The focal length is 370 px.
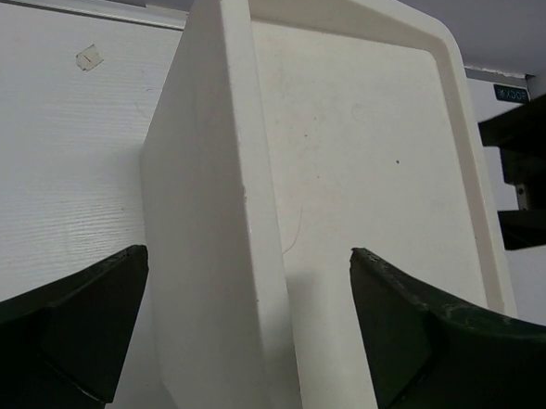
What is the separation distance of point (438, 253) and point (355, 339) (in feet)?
0.273

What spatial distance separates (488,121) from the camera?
1.104 ft

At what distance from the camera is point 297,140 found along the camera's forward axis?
0.197m

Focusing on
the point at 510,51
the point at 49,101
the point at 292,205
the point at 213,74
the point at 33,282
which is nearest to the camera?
the point at 213,74

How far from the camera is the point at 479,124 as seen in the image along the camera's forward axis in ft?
1.113

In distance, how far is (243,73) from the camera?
0.488 ft

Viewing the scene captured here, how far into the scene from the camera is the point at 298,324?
176mm

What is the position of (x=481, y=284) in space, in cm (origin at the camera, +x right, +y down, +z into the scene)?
(13.8, 5.3, 24.2)

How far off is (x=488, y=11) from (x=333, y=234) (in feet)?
1.829

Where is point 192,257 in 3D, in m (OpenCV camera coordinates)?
(-0.048, 0.032, 0.216)

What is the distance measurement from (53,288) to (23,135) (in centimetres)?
33.2

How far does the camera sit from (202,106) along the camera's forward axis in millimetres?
180

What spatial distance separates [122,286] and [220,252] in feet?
0.179

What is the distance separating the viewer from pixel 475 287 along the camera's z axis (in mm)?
239

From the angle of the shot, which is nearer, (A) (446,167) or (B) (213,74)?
(B) (213,74)

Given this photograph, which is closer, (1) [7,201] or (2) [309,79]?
(2) [309,79]

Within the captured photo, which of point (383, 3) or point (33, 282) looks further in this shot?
point (33, 282)

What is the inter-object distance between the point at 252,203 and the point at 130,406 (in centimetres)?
31.5

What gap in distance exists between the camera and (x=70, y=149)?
369 millimetres

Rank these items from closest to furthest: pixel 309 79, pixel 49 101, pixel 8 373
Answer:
1. pixel 8 373
2. pixel 309 79
3. pixel 49 101

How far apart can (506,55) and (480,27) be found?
14.9 centimetres

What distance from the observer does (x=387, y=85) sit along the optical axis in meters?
0.237

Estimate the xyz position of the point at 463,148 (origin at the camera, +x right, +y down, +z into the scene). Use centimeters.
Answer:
(13.2, -3.9, 25.7)
